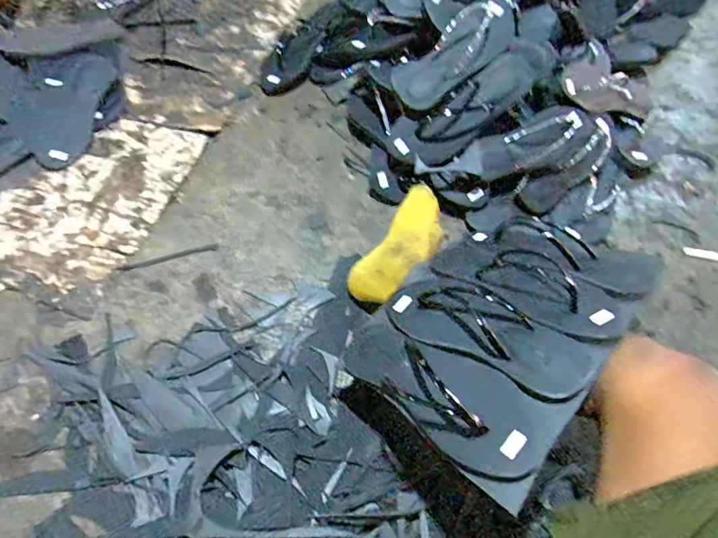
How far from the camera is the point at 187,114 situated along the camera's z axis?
913mm

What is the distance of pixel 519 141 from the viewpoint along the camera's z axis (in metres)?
0.774

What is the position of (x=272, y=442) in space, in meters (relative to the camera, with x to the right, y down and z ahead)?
(-0.112, 0.225, 0.603)

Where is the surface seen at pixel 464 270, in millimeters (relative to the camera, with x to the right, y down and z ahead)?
(140, 1, 616)

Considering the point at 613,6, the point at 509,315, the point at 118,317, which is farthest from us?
the point at 613,6

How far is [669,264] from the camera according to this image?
0.764 m

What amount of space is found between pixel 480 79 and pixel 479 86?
0.037 ft

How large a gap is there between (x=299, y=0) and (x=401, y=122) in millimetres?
539

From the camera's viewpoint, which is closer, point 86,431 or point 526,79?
point 86,431

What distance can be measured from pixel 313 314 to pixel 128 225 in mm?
354

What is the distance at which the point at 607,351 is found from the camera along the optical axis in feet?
1.545

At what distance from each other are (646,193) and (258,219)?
697 mm

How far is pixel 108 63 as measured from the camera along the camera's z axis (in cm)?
96.4

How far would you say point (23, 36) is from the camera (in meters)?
0.992

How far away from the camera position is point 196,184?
2.748 ft

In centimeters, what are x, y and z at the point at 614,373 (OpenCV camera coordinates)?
(25.5, 10.4, 46.5)

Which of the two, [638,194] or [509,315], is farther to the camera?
[638,194]

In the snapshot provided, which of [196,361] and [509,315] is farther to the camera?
[196,361]

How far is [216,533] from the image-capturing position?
55.2 centimetres

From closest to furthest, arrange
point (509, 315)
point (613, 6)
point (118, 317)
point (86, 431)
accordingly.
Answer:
point (509, 315), point (86, 431), point (118, 317), point (613, 6)

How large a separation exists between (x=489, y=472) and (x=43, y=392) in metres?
0.595

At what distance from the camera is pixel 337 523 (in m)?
0.556

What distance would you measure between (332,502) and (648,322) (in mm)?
541
